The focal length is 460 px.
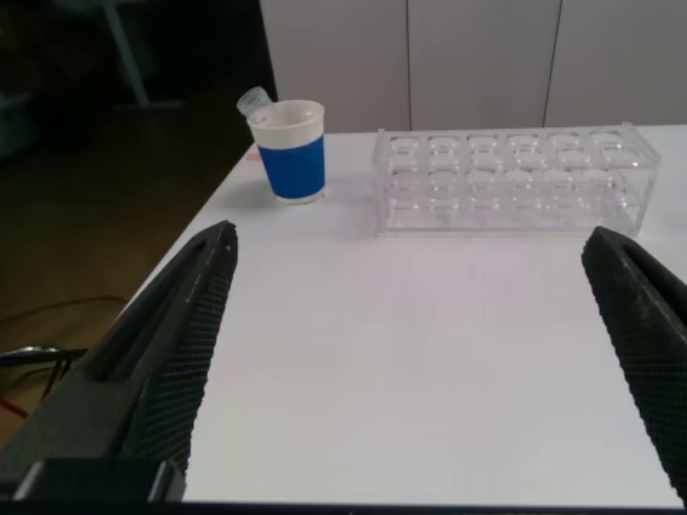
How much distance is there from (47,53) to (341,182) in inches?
123.44

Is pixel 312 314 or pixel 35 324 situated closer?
pixel 312 314

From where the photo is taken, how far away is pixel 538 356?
308 millimetres

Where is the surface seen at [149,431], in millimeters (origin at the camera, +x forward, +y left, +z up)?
(74, 30, -27)

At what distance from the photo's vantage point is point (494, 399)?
0.29 meters

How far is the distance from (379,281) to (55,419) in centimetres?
33.1

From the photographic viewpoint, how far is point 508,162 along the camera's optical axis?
15.98 inches

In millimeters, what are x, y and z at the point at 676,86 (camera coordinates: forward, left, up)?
(1021, -770, 396)

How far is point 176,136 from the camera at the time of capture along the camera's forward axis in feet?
9.15

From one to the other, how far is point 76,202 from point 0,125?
3.221ft

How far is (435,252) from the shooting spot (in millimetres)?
413

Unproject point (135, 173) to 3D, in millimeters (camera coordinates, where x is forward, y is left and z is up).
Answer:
(2449, 1076, 435)

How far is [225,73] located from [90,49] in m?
0.85

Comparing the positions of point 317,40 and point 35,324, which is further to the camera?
point 35,324

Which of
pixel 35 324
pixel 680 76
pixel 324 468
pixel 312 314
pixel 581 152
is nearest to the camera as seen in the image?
pixel 324 468

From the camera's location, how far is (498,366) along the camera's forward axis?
0.30 meters

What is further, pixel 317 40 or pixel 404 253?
pixel 317 40

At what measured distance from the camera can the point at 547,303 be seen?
0.35m

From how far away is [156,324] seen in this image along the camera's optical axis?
0.09 meters

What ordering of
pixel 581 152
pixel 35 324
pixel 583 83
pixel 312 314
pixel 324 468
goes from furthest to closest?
pixel 35 324 > pixel 583 83 > pixel 581 152 > pixel 312 314 > pixel 324 468

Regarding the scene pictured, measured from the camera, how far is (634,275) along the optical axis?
0.09 metres

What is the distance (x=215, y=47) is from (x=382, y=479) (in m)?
3.55

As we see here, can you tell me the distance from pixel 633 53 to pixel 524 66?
0.28 meters
